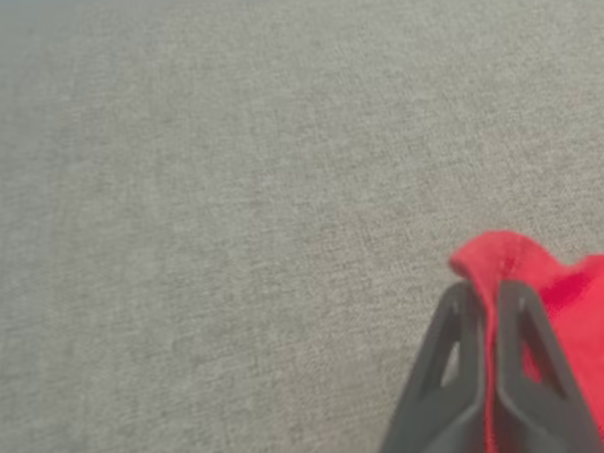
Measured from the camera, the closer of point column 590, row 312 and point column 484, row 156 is point column 590, row 312.
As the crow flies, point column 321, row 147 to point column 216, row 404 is 7.7 cm.
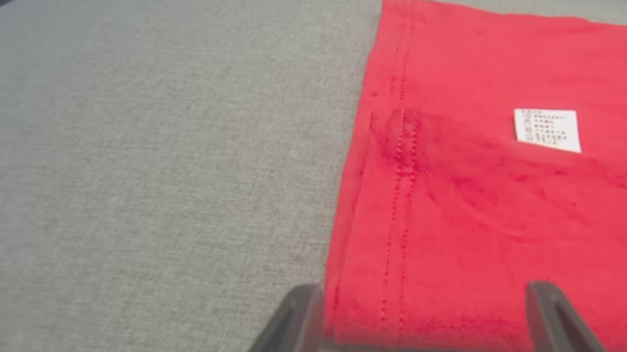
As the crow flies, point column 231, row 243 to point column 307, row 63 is 12.1 cm.
